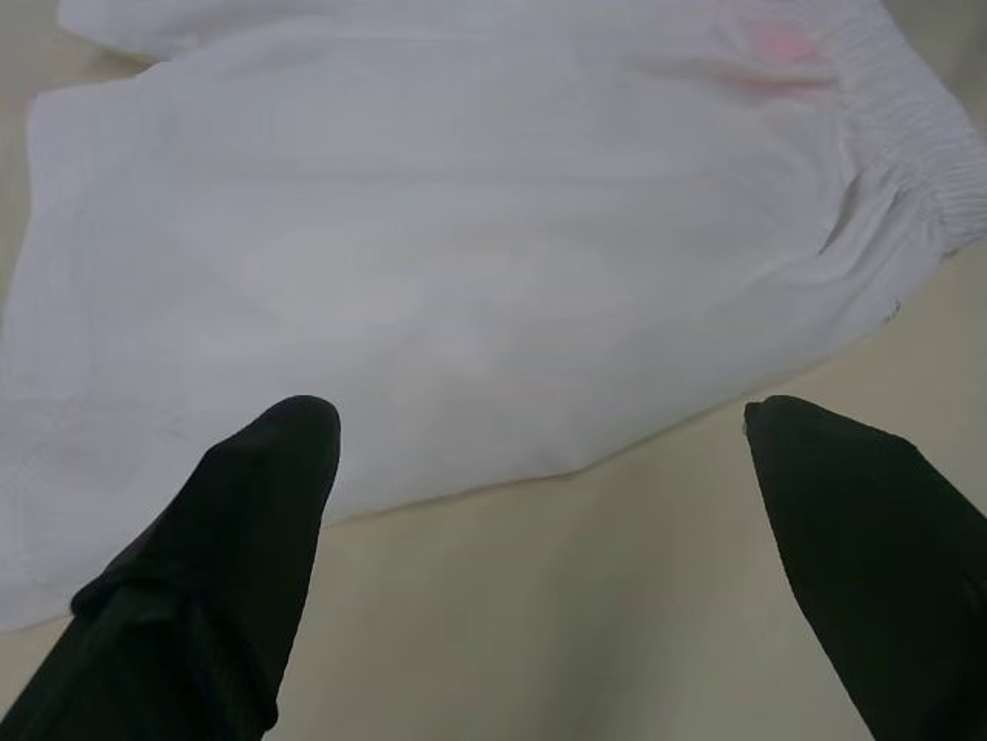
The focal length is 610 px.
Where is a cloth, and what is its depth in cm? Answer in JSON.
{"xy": [173, 649], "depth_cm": 5.8}
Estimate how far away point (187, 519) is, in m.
0.064
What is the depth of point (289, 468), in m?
0.077
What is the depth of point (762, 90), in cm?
24.5
